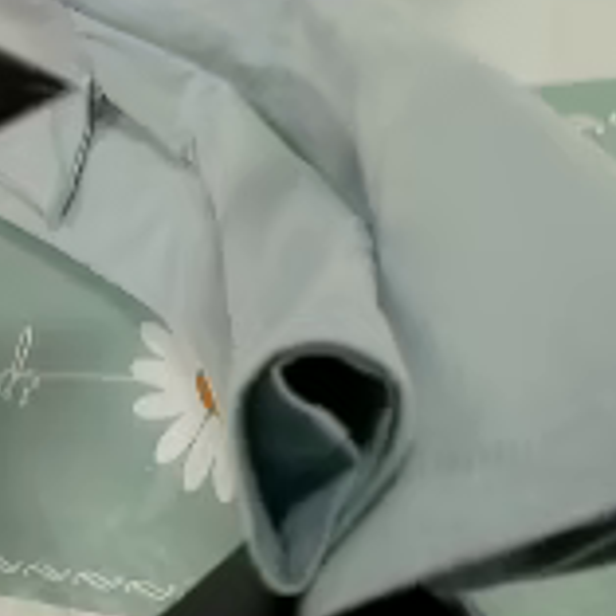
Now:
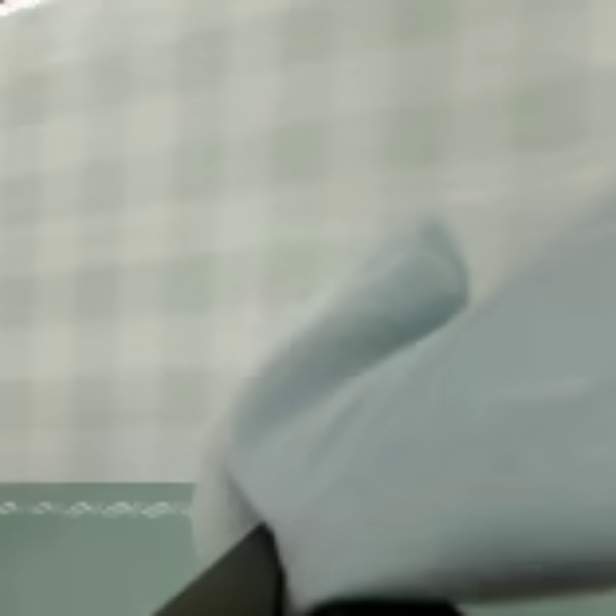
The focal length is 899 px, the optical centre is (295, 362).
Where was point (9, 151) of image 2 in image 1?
out of view
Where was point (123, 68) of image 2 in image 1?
out of view
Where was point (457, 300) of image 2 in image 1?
out of view
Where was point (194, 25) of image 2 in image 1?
out of view
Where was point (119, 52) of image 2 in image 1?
out of view
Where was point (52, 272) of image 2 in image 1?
out of view
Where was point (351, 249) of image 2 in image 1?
out of view
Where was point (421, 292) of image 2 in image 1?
out of view
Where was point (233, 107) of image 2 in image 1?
out of view
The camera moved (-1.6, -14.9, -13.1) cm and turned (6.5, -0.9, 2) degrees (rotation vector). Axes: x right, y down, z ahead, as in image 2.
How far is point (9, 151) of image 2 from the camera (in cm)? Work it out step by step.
Match in image 1: out of view, so can't triangulate
Depth ≈ 71.0 cm
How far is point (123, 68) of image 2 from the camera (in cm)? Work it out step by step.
Match in image 1: out of view, so can't triangulate
Depth ≈ 66.4 cm
